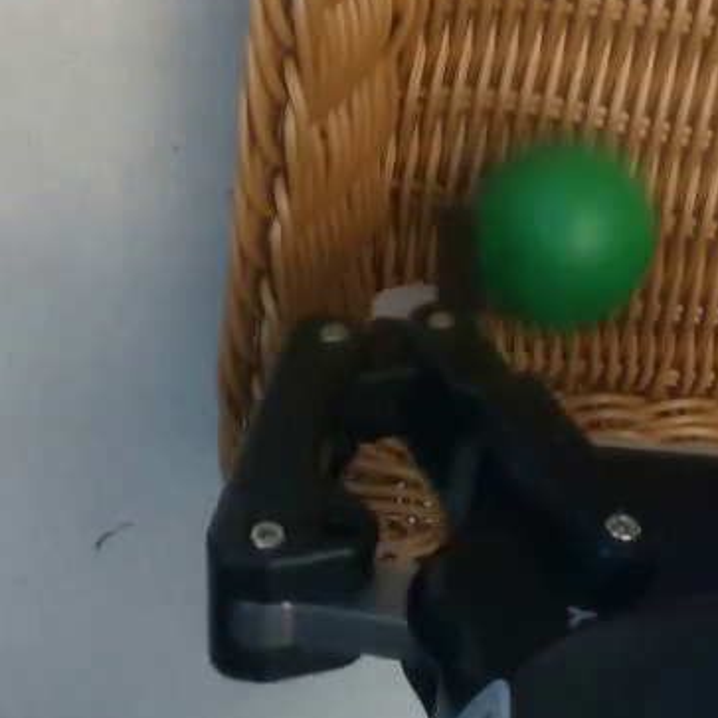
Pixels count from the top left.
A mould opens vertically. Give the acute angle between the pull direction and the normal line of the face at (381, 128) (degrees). Around 66°
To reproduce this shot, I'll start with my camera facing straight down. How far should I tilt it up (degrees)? Around 30°
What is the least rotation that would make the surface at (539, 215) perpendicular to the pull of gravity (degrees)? Around 39°
